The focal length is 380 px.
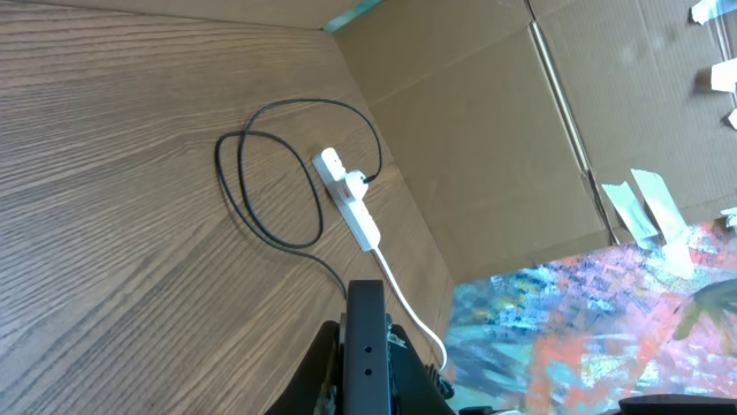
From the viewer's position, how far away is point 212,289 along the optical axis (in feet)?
1.339

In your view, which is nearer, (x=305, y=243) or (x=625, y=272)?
(x=305, y=243)

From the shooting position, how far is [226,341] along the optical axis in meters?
0.401

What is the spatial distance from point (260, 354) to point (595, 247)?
2.959 feet

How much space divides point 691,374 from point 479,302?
59.7cm

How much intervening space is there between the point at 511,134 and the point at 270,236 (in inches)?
27.06

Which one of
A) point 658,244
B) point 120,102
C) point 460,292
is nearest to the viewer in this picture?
point 120,102

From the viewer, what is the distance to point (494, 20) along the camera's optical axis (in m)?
0.854

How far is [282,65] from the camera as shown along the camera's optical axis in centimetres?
70.1

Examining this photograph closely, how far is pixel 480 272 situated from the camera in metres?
1.101

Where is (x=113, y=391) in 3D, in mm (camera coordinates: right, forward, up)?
(-206, 297, -147)

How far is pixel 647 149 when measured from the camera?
857mm

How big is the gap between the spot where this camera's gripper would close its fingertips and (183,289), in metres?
0.344

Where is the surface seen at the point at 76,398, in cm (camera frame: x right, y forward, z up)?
(-21.8, 27.6, -14.2)

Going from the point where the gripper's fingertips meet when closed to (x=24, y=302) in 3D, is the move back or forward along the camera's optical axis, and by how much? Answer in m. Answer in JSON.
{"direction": "forward", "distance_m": 0.174}

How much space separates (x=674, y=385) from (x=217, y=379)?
50.40 inches

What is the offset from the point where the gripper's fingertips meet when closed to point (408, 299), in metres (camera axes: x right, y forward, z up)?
(0.085, 0.721, -0.164)

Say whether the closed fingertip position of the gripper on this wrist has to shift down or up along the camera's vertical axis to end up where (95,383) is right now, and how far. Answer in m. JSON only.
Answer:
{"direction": "down", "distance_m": 0.103}

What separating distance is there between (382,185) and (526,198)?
1.272 feet

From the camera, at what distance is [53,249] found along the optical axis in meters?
0.294

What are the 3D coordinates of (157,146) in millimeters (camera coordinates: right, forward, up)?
(-233, 409, 67)

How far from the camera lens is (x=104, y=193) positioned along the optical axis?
0.343m

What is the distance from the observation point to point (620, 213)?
0.926 m

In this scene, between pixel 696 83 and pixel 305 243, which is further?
pixel 696 83

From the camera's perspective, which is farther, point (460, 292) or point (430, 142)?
point (460, 292)

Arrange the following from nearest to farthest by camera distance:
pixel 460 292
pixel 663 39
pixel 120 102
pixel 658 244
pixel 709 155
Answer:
pixel 120 102 < pixel 663 39 < pixel 709 155 < pixel 658 244 < pixel 460 292

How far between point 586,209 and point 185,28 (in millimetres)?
948
